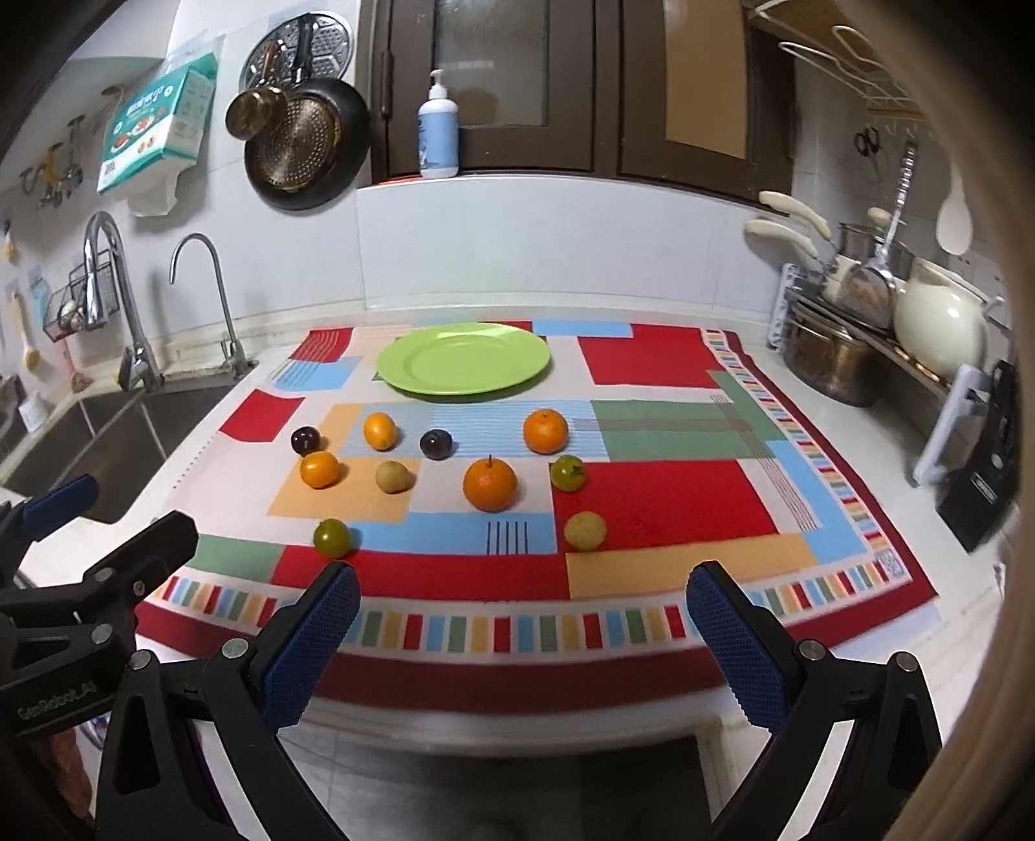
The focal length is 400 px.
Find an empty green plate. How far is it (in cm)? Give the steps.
Location: (463, 358)
Edge pixels: (377, 370), (548, 349)
Size in the image = sqrt((548 - 377)^2 + (370 - 349)^2) = 172 px
Physical size ≈ 22.0 cm
Depth = focal length * physical size / size in the image = 400 * 22.0 / 172 = 51.2 cm
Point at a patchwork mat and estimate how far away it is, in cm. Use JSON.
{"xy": [654, 499], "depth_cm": 31.5}
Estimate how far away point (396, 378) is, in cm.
45.2
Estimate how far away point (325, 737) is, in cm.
15.7
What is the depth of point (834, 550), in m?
0.256
